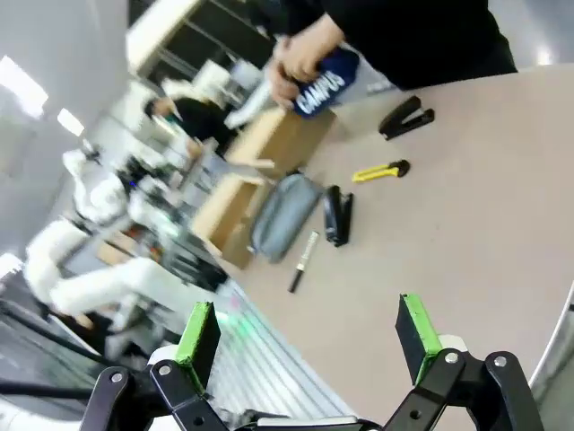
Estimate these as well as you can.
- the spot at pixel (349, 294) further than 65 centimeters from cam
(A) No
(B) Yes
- (A)
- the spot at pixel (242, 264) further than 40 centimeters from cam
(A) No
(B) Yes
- (B)
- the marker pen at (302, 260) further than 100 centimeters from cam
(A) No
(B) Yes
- (A)
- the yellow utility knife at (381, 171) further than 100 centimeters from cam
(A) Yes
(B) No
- (B)
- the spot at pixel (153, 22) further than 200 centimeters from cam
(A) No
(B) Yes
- (B)
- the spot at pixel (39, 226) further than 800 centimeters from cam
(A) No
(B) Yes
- (A)
